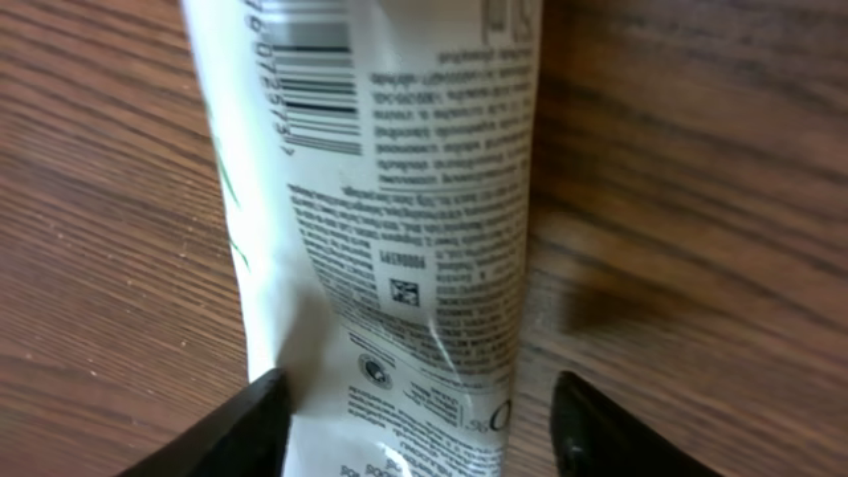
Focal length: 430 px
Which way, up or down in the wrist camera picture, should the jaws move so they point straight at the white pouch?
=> up
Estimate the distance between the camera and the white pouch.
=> 5.9cm
